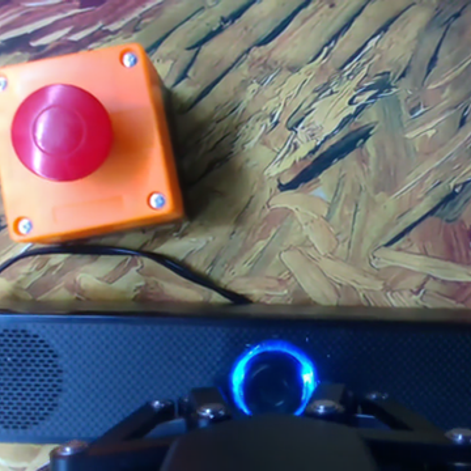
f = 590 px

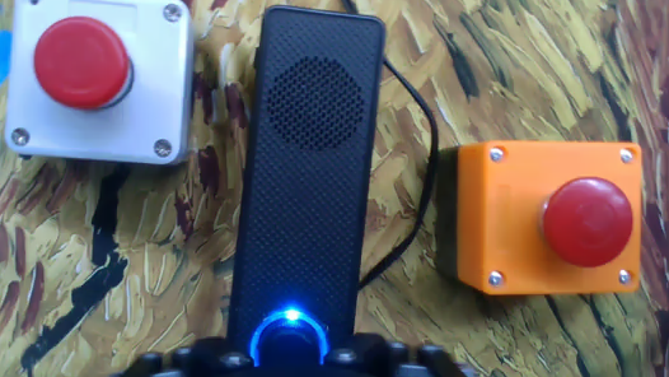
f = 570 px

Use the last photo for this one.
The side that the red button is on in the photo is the right.
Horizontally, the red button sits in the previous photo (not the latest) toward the left.
